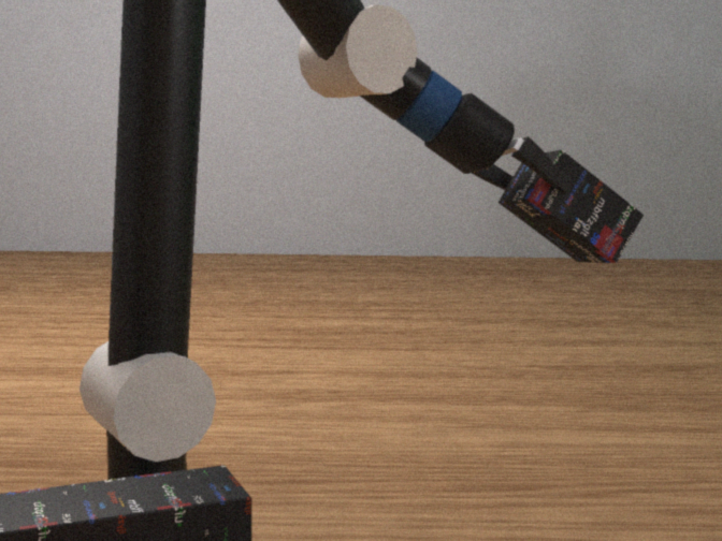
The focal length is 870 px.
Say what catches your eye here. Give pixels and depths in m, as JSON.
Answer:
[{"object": "box", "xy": [574, 213], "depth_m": 0.896}]

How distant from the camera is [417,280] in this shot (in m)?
2.70

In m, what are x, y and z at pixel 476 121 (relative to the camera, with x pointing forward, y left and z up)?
(0.856, -0.113, 0.146)

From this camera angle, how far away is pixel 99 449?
3.639ft

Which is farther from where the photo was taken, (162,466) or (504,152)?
(504,152)

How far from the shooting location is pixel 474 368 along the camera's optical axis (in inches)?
62.44

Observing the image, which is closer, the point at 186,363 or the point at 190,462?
the point at 186,363

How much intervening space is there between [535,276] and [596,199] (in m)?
1.97

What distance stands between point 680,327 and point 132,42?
1.67 metres

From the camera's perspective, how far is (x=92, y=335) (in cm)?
180.0

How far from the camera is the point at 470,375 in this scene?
60.57 inches

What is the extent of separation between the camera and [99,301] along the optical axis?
2219 millimetres

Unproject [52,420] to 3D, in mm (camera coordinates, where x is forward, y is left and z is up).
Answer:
(1224, 443, -215)

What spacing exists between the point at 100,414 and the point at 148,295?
10.4 centimetres

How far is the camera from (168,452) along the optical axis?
67.0 cm

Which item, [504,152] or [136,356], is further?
[504,152]

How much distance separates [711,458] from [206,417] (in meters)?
0.74

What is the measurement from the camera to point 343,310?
2.15m
